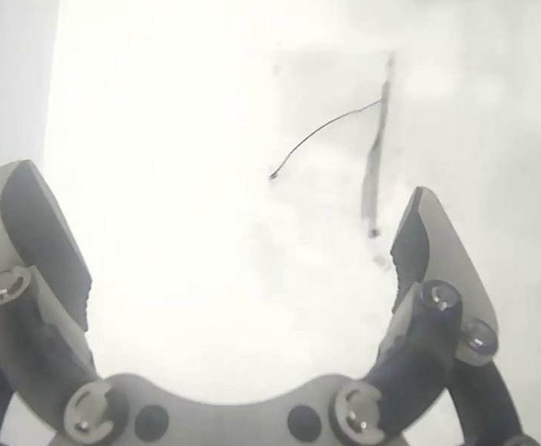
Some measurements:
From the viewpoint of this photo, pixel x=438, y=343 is 0.081 m away.
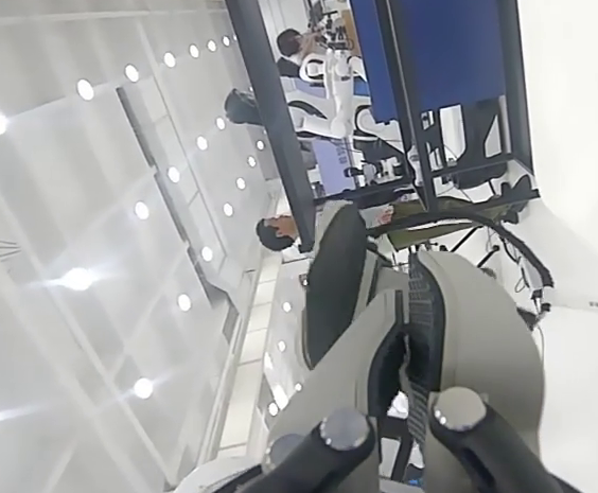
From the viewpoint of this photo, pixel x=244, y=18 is 1.202 m away.
